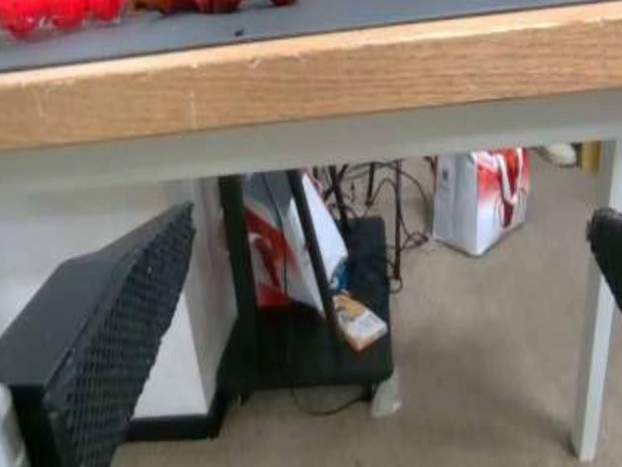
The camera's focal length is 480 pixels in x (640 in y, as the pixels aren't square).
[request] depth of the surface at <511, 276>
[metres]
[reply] roughly 1.461 metres
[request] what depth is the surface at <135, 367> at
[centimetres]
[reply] roughly 9.7 centimetres
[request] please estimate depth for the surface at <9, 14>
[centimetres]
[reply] roughly 32.5 centimetres
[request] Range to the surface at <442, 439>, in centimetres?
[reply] roughly 106.0 centimetres
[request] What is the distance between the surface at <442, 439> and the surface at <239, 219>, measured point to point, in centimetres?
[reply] roughly 60.0 centimetres
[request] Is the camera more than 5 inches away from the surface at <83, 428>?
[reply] no
